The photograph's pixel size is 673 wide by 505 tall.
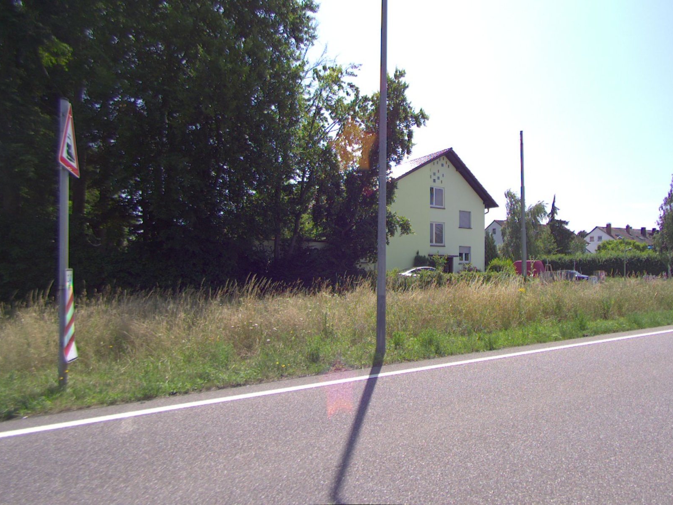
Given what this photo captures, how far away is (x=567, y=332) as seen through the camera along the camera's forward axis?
8.24m

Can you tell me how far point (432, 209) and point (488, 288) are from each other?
74.7 feet

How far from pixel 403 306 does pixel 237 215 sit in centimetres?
1009

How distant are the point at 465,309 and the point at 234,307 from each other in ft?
16.4

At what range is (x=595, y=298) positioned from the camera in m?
11.4

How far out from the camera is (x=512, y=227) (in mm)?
56278

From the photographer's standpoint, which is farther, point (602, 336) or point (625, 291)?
point (625, 291)

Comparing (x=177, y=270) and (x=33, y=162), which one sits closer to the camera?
(x=33, y=162)

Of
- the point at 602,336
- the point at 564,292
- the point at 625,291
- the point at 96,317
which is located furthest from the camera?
the point at 625,291

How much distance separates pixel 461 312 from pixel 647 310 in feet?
18.5

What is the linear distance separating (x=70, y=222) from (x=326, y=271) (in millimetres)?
10455

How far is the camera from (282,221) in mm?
17472

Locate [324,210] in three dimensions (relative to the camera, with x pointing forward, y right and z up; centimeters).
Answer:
(2227, -64, 218)

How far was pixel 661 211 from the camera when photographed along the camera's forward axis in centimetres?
4134

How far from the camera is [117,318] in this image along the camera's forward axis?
639 centimetres

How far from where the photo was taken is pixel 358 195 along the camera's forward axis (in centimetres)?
2197

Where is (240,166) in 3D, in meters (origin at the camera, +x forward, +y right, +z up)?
(13.93, -3.16, 2.75)

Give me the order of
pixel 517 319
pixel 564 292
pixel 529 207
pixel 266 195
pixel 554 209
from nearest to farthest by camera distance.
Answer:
1. pixel 517 319
2. pixel 564 292
3. pixel 266 195
4. pixel 529 207
5. pixel 554 209

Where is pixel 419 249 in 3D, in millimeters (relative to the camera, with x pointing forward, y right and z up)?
(29441, 6018, 195)

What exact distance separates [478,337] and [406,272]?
1554 cm

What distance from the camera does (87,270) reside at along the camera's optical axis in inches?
625

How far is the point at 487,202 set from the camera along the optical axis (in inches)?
1330

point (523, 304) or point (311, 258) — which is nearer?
point (523, 304)
